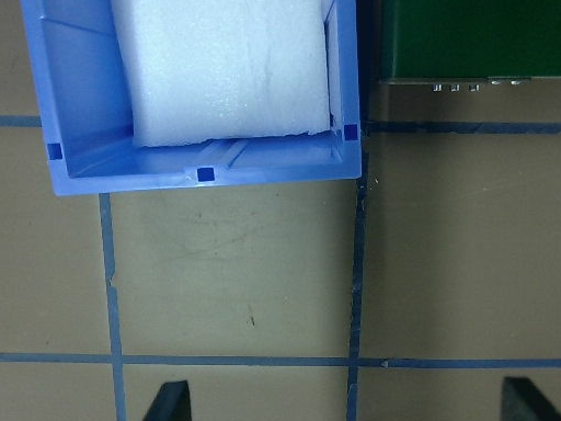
nearer item, the spot at (x=468, y=377) vs the spot at (x=95, y=138) ... The spot at (x=95, y=138).
estimated 3D distance, the spot at (x=468, y=377) to the spot at (x=253, y=36) ... 16 inches.
nearer of the spot at (x=185, y=281) and the spot at (x=332, y=86) ... The spot at (x=332, y=86).
farther item, the spot at (x=256, y=298) vs the spot at (x=529, y=57) ... The spot at (x=256, y=298).
the spot at (x=253, y=36) depth (from camera) ... 16 inches.
Euclidean the spot at (x=256, y=298)–the spot at (x=529, y=57) ... 13 inches.
